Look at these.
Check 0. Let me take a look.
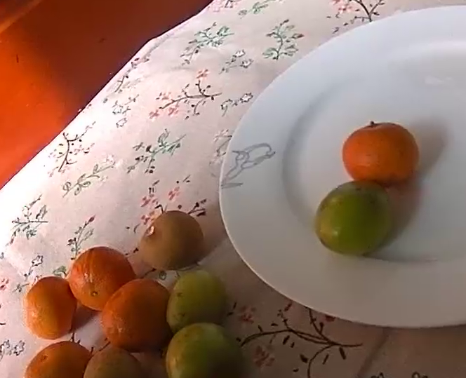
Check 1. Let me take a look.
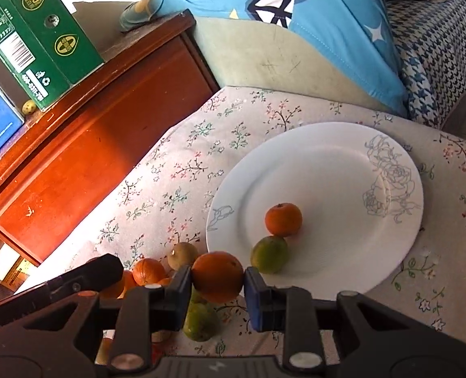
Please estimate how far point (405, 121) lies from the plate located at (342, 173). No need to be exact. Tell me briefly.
Straight line: 10 centimeters.
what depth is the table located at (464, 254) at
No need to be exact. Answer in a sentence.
I'd estimate 18 centimeters.
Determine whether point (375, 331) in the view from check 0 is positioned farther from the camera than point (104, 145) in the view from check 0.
No
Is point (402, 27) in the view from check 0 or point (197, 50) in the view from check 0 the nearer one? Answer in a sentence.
Point (402, 27) in the view from check 0 is nearer.
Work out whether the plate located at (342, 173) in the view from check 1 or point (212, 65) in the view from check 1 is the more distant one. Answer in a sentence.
It's point (212, 65) in the view from check 1.
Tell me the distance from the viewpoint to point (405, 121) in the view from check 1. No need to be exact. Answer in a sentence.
That's 28 centimeters.
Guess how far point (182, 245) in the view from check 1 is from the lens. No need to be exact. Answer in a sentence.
The camera is 28 centimeters from point (182, 245) in the view from check 1.
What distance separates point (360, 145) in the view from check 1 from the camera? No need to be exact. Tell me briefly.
Looks like 28 centimeters.
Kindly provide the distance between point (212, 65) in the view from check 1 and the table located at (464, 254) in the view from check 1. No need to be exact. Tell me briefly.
Just about 47 centimeters.
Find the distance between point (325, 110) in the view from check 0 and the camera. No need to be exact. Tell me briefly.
Looks like 28 centimeters.
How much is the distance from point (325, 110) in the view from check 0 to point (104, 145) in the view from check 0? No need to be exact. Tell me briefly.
Roughly 18 centimeters.
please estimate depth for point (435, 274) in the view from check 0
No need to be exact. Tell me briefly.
Approximately 18 centimeters.
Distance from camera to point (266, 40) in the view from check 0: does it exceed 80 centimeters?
No
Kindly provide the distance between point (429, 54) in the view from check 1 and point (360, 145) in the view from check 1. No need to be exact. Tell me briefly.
Approximately 26 centimeters.
